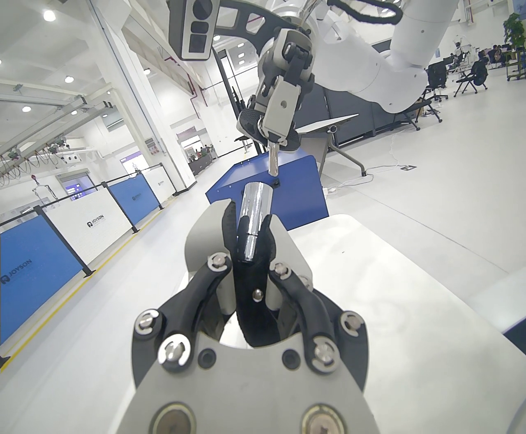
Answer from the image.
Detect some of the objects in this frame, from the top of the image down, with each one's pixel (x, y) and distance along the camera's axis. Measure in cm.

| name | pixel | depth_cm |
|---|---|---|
| black office chair | [437, 72] | 448.1 |
| white folding table | [319, 148] | 239.7 |
| white barrier panel | [161, 185] | 580.5 |
| blue barrier panel | [134, 195] | 448.1 |
| blue box | [298, 200] | 70.4 |
| white barrier panel | [91, 223] | 319.1 |
| white folding table | [436, 366] | 23.1 |

